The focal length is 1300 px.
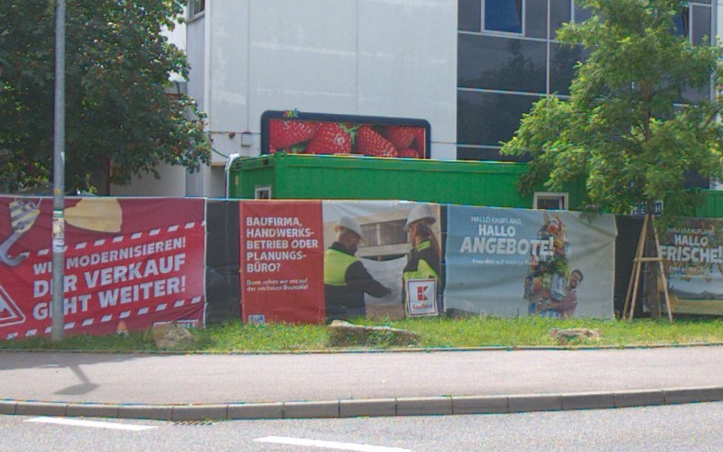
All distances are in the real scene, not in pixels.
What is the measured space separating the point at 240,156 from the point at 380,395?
1452 centimetres

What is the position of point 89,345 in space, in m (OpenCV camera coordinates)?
(-3.52, 1.48, 17.09)

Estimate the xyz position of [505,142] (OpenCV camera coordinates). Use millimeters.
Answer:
(3222, -1773, 28933)

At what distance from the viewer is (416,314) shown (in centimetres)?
2068

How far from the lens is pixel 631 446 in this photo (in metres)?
9.77

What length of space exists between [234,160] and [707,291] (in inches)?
349

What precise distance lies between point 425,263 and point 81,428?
10277mm

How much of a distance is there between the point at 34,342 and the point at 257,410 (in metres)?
6.42

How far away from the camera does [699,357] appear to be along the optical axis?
1491cm

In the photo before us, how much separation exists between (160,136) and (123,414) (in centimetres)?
768

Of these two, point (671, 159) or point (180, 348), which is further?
point (671, 159)

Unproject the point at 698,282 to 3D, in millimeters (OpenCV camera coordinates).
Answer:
(6146, 974, 23430)

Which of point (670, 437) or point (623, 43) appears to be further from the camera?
point (623, 43)

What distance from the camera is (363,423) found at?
1139 cm

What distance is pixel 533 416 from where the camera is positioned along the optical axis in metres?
11.4

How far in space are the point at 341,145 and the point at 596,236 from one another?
6.57 m

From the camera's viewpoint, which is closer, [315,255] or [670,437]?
[670,437]

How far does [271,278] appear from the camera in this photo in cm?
1959

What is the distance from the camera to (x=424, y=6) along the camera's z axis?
27974mm

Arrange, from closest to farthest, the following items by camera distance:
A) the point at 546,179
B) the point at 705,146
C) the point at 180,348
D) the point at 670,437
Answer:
the point at 670,437, the point at 180,348, the point at 705,146, the point at 546,179

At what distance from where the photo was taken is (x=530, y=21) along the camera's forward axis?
29.3 meters

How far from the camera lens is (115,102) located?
1814 cm

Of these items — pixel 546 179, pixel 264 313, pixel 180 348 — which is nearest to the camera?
pixel 180 348
